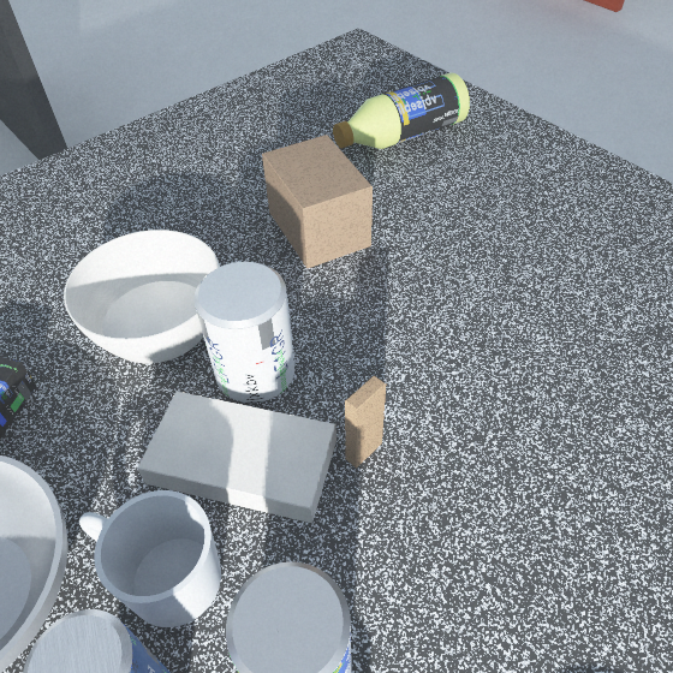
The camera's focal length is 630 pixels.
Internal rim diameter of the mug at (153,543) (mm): 67
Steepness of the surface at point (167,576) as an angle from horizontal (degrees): 0
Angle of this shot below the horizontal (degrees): 50
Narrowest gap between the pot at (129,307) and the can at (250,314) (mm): 12
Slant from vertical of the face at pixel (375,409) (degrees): 0
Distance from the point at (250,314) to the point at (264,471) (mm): 123
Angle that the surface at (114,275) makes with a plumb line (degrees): 21
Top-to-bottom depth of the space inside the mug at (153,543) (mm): 66
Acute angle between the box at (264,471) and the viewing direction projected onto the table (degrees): 74
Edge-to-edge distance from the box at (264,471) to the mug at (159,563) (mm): 30
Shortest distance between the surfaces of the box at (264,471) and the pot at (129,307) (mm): 44
